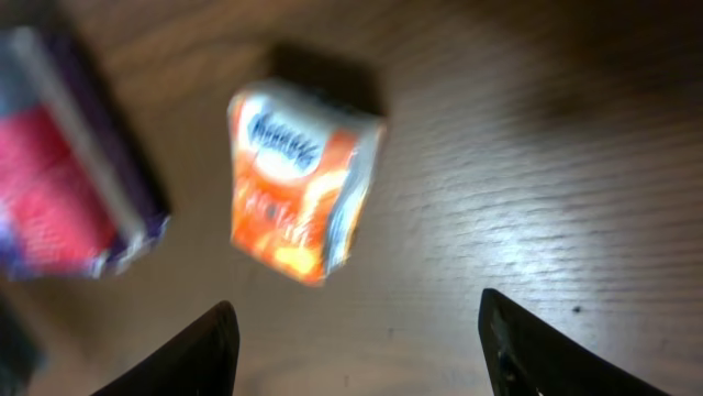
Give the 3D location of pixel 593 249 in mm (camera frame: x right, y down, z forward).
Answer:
(89, 19, 128)

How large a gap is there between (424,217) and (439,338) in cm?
6.9

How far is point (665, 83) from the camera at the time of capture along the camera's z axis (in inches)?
3.93

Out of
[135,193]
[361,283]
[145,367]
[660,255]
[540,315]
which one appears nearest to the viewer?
[145,367]

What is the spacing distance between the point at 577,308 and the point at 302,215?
11.5cm

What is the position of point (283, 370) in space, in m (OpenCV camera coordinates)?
(-0.046, 0.124, 0.254)

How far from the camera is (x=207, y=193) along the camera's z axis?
0.203 meters

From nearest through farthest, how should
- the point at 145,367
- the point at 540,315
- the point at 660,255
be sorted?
the point at 145,367
the point at 660,255
the point at 540,315

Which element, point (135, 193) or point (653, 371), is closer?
point (653, 371)

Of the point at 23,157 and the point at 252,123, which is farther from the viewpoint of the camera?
the point at 23,157

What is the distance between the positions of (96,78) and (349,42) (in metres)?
0.157

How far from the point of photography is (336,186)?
124 millimetres

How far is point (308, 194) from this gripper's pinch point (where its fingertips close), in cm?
5.0

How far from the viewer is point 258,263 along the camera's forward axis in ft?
0.697

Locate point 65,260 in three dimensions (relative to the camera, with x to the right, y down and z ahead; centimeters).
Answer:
(-14.9, 3.3, 18.6)

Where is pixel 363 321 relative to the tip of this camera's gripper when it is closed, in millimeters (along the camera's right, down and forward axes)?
(8, 34, 102)

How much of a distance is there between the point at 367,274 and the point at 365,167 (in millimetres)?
68

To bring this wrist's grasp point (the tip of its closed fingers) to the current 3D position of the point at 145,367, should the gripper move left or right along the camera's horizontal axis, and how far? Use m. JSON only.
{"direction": "left", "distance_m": 0.035}

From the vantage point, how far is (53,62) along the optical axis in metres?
0.179

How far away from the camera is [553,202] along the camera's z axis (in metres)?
0.127

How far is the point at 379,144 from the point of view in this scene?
14.3 cm

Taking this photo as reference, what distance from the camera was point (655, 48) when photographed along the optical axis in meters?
0.098

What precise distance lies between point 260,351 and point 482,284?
0.572ft

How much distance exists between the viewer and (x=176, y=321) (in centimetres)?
28.9

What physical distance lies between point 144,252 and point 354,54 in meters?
0.221

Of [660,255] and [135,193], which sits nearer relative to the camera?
[660,255]

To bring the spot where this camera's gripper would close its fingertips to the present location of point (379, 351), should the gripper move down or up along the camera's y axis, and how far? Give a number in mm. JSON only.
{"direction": "down", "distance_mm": 53}
